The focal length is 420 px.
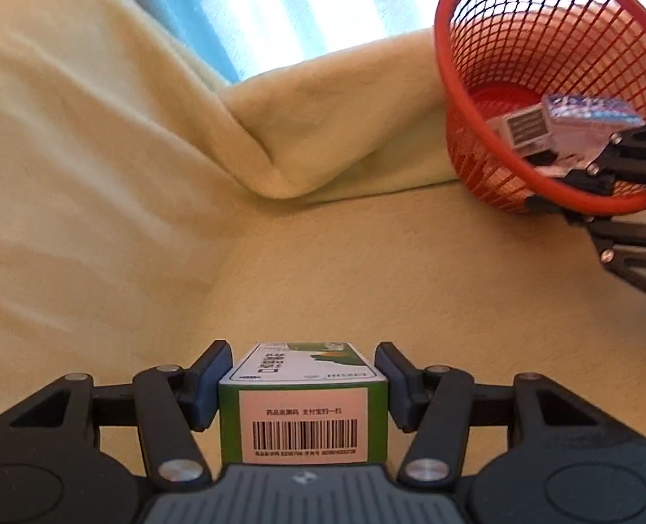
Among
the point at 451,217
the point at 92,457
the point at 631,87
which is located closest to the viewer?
the point at 92,457

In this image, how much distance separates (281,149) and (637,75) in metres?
0.399

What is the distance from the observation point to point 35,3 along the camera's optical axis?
0.263 meters

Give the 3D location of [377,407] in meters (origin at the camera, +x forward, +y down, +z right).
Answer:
(0.110, 0.040, 0.015)

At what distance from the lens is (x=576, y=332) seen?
0.279 meters

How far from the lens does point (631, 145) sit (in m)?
0.206

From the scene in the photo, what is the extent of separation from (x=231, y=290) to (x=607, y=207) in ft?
1.219

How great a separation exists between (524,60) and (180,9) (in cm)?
45.8

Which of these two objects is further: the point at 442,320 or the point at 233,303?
the point at 233,303

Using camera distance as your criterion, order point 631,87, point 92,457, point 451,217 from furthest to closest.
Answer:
point 451,217
point 631,87
point 92,457

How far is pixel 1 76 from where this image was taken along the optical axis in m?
0.226

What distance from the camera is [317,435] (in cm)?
10.9

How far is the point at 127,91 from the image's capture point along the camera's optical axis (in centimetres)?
35.5

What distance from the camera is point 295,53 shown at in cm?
52.2

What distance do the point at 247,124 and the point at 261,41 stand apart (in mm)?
149

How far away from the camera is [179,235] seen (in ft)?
1.342

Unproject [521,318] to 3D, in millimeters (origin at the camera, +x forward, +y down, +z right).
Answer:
(309, 45, 159)

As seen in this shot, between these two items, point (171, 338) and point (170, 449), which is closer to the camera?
point (170, 449)

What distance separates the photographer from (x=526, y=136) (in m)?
0.284

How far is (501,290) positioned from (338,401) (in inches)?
10.63

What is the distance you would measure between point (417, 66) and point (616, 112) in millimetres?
202

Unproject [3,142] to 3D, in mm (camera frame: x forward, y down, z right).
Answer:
(227, -84, -227)

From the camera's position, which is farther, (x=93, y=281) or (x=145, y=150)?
(x=145, y=150)
